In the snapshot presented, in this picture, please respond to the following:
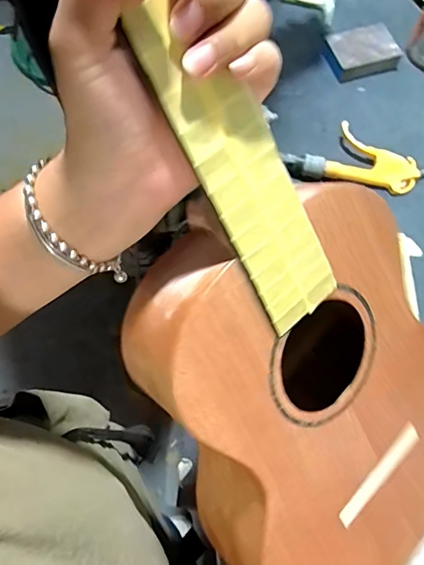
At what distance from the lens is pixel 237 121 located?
7.74 inches

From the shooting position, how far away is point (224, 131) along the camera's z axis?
0.195 metres

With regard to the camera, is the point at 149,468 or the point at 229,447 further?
the point at 149,468

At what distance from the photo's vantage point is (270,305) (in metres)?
0.225

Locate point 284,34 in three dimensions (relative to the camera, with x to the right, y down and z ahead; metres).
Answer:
(0.113, -0.389, 0.693)

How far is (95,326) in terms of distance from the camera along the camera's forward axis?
4.090ft

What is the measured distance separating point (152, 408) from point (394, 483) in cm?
93.7

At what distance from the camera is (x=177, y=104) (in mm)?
181

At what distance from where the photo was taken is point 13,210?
0.720 ft

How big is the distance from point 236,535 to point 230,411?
0.354ft

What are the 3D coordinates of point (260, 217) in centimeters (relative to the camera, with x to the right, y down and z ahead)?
(2.3, -3.1, 21.1)

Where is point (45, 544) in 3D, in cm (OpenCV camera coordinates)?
(-7.4, 11.7, 19.7)

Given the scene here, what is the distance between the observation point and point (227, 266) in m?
0.212

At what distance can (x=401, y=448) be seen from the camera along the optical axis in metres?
0.315

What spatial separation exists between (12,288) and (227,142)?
0.453ft

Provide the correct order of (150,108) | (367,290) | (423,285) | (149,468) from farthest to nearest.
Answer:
(149,468) > (423,285) > (367,290) > (150,108)

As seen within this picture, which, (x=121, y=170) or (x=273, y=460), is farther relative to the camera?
(x=273, y=460)

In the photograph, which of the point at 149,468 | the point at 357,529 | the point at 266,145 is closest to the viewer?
the point at 266,145

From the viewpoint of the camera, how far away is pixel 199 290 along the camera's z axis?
0.213m

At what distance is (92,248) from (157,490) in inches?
41.98

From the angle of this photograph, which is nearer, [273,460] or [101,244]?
[101,244]

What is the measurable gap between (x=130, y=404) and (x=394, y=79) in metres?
0.960

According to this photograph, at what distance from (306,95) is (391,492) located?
55.0 cm
